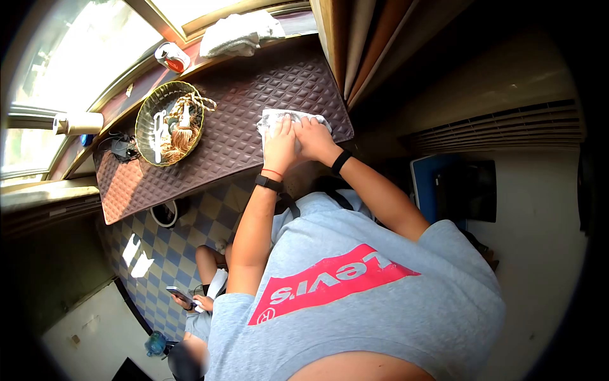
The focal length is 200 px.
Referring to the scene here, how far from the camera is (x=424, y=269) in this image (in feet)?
0.67

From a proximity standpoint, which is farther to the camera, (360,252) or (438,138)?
(438,138)

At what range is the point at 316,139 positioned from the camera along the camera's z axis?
0.47 m

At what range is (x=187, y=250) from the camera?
1.54 meters

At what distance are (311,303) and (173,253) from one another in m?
1.88

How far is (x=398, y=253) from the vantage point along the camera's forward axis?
0.879 ft

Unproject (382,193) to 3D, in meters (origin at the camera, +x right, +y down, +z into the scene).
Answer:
(0.182, 0.013, 0.388)

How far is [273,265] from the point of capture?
0.36 meters

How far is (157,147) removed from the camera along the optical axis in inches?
18.65

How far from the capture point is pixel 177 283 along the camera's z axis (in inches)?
62.50

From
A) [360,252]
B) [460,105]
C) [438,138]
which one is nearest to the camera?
[360,252]

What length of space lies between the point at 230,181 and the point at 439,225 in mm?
1383

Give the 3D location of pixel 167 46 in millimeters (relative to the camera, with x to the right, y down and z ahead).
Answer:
(-340, -368, 319)

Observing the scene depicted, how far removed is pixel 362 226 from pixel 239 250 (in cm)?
26.6

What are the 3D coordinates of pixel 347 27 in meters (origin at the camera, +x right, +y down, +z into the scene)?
(0.076, -0.243, 0.213)

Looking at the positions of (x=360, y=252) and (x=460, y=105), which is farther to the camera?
(x=460, y=105)

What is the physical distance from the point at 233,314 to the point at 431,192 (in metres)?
1.00

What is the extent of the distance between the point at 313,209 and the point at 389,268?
0.30 metres

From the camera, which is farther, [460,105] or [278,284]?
[460,105]

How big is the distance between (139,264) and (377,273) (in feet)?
8.11

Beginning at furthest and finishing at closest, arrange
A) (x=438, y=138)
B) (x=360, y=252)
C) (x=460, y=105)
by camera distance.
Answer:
(x=438, y=138) → (x=460, y=105) → (x=360, y=252)

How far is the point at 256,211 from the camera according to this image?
41.7cm

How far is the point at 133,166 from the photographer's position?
0.54 m
